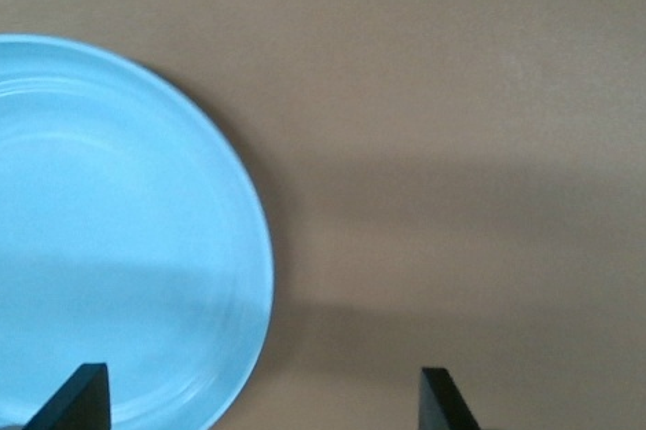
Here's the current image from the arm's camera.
How far to the side of the end effector does the light blue plate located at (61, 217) lie? (Unit: cm) Answer in a sentence.
=> The off-center distance of the light blue plate from the gripper centerline is 9.5 centimeters to the left.
Compute the distance along the gripper's forward axis from the finger tips to the light blue plate. (Unit: cm) Answer in a sentence.
=> Ignoring sideways offset, the light blue plate is ahead of the fingertips along the approach axis by 7.3 centimeters.
